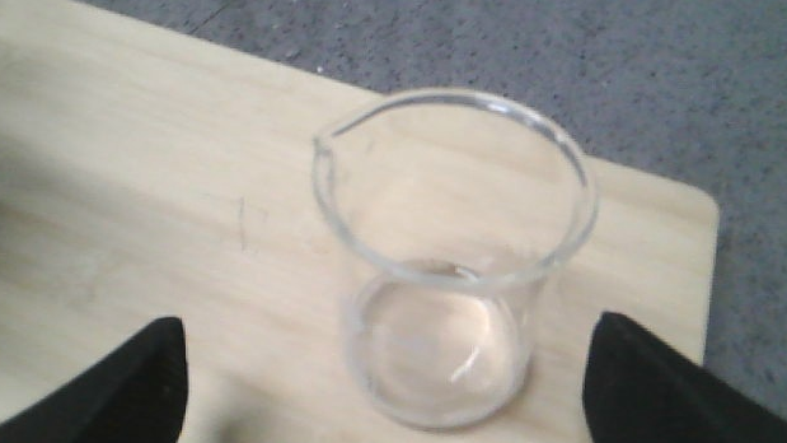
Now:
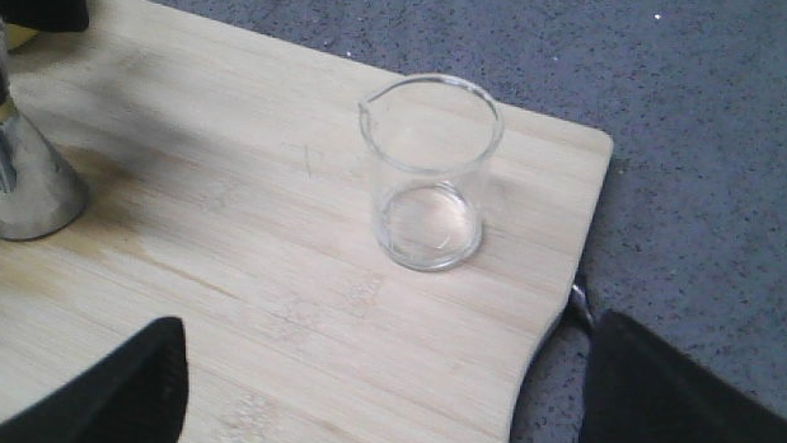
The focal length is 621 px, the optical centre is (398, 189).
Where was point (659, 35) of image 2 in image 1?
[739, 58]
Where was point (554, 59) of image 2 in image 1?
[604, 85]
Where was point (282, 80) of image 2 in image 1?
[218, 100]
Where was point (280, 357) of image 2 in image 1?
out of view
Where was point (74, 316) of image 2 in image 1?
out of view
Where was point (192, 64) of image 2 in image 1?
[87, 74]
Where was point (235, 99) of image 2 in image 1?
[142, 126]
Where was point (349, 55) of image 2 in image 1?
[319, 71]
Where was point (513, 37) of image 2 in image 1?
[543, 55]
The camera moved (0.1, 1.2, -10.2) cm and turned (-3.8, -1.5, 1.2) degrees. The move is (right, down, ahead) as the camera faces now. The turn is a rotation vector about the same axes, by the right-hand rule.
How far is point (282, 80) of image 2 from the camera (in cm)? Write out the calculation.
Match in image 1: (218, 100)
Lens distortion: small
With the camera's turn undone = (218, 100) rotated by (3.8, 1.5, -1.2) degrees = (231, 62)
Shift in x = 231 - 282 = -51 px
Pixels from centre = 231 - 398 = -167 px
Depth = (focal length * move right - pixels from centre * move ahead) / shift = (621 * 0.1 - (-167) * (-10.2)) / (-51) = (62.1 - 1703.4) / (-51) = -1641.3 / (-51) = 32.2 cm
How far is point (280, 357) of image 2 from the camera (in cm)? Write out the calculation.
Match in image 1: out of view, so can't triangulate
Depth: about 21.4 cm
